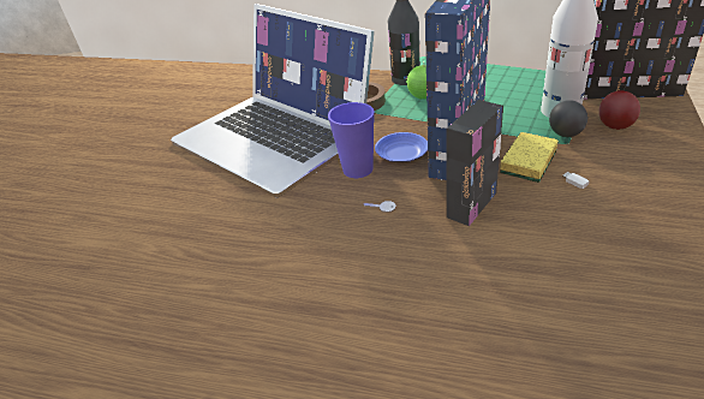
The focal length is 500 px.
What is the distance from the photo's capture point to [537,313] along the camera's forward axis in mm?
605

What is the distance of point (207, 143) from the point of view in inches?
39.06

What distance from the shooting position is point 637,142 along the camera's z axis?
86.3 centimetres

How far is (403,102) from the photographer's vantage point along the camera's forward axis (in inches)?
42.02

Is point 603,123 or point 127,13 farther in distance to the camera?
point 127,13

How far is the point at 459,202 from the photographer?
2.381 ft

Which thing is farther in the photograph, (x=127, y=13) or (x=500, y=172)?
(x=127, y=13)

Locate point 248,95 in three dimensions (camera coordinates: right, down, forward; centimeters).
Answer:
(-23.6, -23.7, 117.1)

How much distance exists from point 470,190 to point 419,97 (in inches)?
16.01

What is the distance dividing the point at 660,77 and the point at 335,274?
0.77 meters

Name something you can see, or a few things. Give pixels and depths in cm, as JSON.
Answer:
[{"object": "bottle", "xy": [572, 37], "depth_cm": 84.7}, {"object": "bowl", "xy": [401, 147], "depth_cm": 92.5}, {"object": "ball", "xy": [619, 109], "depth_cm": 85.8}]

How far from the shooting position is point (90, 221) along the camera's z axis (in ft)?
2.81

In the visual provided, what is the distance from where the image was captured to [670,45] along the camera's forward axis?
910 millimetres

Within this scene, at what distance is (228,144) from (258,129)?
70 millimetres

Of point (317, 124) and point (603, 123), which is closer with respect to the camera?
point (603, 123)

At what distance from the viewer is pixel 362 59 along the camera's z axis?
900 mm

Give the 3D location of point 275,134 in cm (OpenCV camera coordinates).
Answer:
(-14.7, -12.7, 99.3)

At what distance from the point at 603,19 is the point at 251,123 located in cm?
70.7
